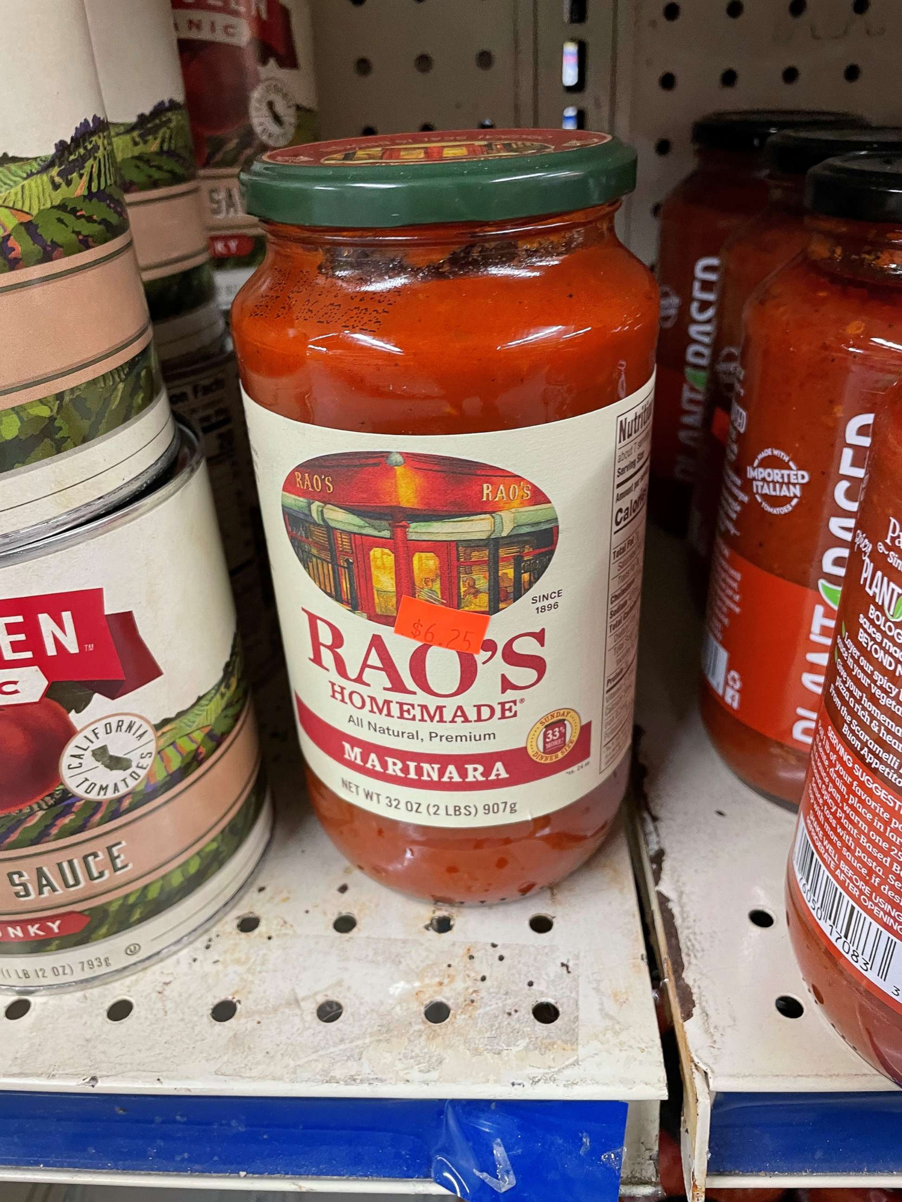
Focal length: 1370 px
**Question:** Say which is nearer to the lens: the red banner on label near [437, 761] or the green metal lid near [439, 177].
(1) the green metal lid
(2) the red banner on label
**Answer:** (1) the green metal lid

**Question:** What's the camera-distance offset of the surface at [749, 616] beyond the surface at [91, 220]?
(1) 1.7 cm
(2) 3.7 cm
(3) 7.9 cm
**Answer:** (3) 7.9 cm

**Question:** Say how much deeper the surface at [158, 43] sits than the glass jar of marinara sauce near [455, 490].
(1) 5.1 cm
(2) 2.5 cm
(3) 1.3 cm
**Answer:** (1) 5.1 cm

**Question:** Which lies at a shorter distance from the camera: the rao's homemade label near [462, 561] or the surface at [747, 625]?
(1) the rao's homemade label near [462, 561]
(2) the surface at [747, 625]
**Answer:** (1) the rao's homemade label near [462, 561]

